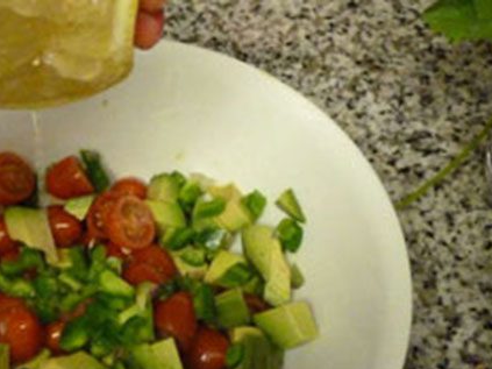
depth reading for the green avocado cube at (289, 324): 0.666 m
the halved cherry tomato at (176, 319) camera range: 0.666 m
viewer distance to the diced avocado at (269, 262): 0.690 m
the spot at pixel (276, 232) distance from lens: 0.704 m
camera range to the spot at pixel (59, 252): 0.714 m
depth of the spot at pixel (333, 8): 0.785 m
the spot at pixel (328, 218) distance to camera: 0.684 m
